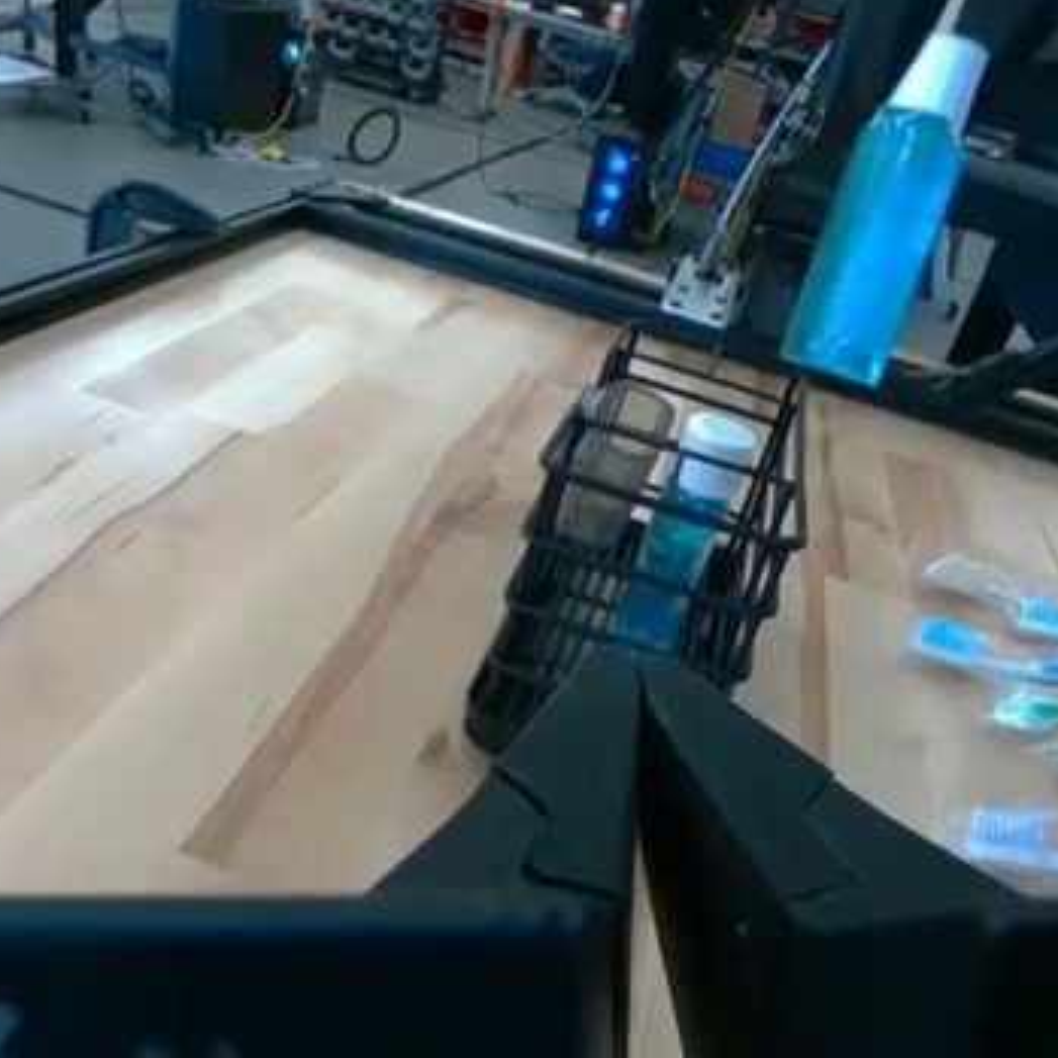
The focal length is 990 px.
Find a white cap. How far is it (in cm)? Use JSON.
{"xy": [947, 71], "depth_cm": 25.4}
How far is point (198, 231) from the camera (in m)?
0.634
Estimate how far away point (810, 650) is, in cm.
41.5
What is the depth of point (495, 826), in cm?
6.7
